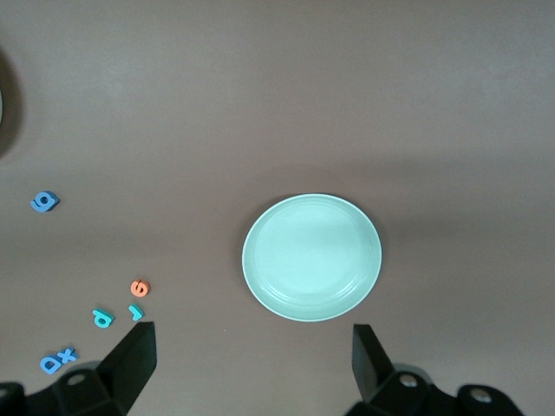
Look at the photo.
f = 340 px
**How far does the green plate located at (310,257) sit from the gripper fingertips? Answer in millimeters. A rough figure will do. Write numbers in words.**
Three hundred forty millimetres

